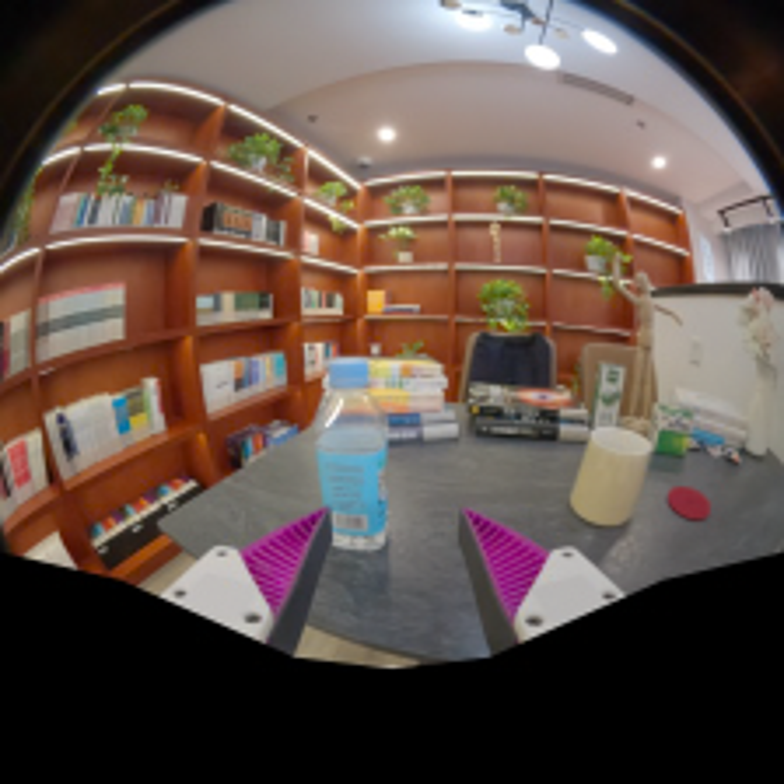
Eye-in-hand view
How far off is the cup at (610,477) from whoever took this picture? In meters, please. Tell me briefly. In this image, the depth of the cup at (610,477) is roughly 0.230 meters.
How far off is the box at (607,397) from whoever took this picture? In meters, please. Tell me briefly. In this image, the depth of the box at (607,397) is roughly 0.467 meters.
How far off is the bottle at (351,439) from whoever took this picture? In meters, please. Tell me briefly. In this image, the depth of the bottle at (351,439) is roughly 0.227 meters.
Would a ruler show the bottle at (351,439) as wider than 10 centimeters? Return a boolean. false
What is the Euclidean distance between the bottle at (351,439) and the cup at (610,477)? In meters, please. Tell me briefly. Straight-line distance, the bottle at (351,439) to the cup at (610,477): 0.245 meters.
